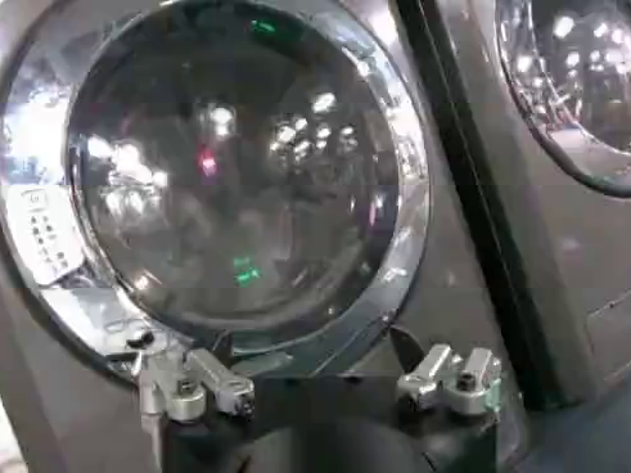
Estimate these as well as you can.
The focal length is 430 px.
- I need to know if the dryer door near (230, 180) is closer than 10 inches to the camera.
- No.
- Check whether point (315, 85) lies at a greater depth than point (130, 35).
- Yes.
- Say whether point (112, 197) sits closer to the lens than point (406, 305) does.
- Yes.
